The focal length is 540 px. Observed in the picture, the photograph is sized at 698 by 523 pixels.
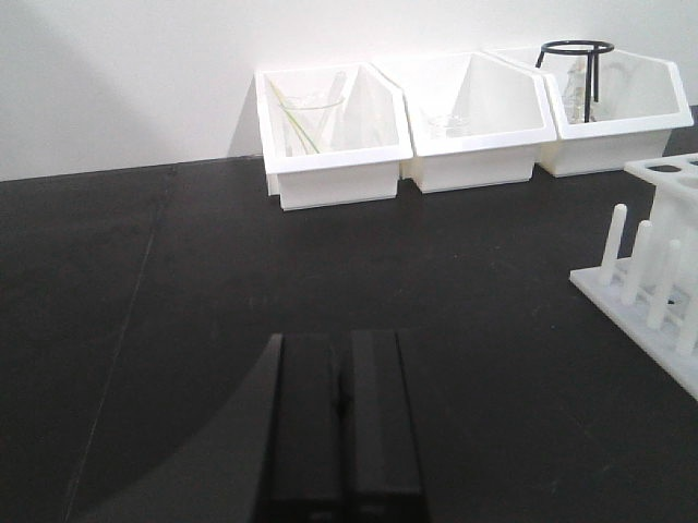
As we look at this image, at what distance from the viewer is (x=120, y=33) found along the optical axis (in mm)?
688

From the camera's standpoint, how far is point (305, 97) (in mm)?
748

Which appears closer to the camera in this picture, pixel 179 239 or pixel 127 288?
pixel 127 288

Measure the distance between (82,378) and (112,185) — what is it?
15.17 inches

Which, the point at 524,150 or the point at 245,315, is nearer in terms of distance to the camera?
the point at 245,315

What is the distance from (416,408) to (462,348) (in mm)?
305

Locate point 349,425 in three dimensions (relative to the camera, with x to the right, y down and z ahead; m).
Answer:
(0.002, 0.030, 0.086)

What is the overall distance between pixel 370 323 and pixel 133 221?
1.069 feet

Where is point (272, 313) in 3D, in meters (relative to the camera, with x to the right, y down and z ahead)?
(-0.052, 0.060, 0.431)

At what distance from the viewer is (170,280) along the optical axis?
0.485m

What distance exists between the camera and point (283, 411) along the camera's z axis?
0.089m

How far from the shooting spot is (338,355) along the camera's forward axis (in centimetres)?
10.4

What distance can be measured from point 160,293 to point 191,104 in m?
0.362

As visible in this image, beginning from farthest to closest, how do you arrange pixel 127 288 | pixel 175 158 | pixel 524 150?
1. pixel 175 158
2. pixel 524 150
3. pixel 127 288

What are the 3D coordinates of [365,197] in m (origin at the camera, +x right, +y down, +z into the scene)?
(0.033, -0.047, 0.607)

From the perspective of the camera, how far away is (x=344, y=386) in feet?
0.310

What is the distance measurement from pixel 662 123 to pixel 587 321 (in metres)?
0.327

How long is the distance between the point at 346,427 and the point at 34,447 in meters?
0.316

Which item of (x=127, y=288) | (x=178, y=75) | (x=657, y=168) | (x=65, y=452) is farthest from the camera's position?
(x=178, y=75)

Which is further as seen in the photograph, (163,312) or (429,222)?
(429,222)

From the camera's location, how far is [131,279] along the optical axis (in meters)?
0.491

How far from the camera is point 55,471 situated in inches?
12.13

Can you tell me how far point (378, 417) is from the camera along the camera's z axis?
85 millimetres
